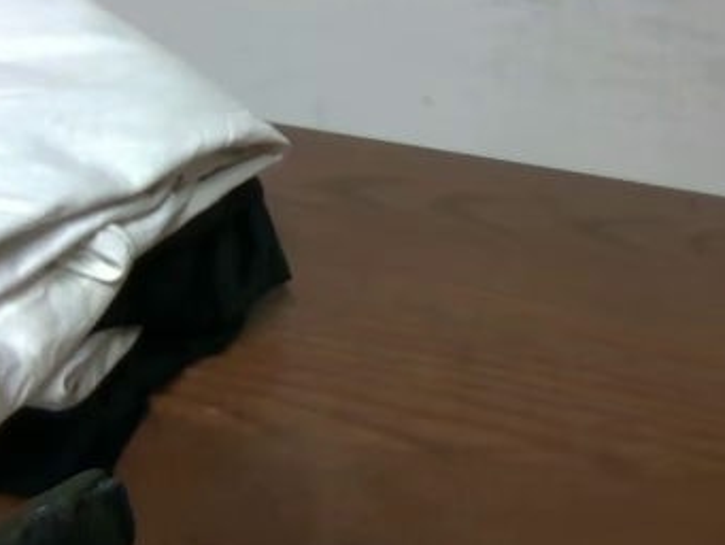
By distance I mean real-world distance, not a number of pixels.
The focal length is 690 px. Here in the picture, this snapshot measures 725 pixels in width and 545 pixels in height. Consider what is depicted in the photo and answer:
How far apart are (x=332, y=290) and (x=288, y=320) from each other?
39 millimetres

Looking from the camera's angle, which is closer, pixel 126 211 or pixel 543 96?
pixel 126 211

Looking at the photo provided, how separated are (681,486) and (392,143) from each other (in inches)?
15.20

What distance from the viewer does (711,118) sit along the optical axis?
57.7cm

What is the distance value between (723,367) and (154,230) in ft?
1.080

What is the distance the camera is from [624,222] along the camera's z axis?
0.541 metres

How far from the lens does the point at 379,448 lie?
1.055ft

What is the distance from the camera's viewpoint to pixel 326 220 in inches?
19.17

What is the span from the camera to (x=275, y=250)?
369 mm

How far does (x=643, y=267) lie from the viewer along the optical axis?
0.482 metres

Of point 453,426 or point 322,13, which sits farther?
point 322,13

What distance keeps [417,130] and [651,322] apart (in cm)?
27.8

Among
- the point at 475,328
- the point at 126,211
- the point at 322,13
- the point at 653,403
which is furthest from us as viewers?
the point at 322,13

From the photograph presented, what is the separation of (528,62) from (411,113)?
0.110 metres

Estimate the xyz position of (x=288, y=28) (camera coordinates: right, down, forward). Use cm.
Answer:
(-5.9, -20.0, 57.6)

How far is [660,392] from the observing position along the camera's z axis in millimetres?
372

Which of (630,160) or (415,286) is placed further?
(630,160)

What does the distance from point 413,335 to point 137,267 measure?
0.527 ft

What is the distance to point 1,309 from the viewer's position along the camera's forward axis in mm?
233

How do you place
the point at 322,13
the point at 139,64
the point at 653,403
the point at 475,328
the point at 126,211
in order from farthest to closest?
the point at 322,13, the point at 475,328, the point at 653,403, the point at 139,64, the point at 126,211

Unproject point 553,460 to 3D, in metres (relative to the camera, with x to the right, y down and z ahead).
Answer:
(0.092, 0.090, 0.324)

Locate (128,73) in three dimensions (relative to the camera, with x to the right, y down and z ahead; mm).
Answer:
(-99, -85, 309)

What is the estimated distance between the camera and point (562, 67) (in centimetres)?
56.7
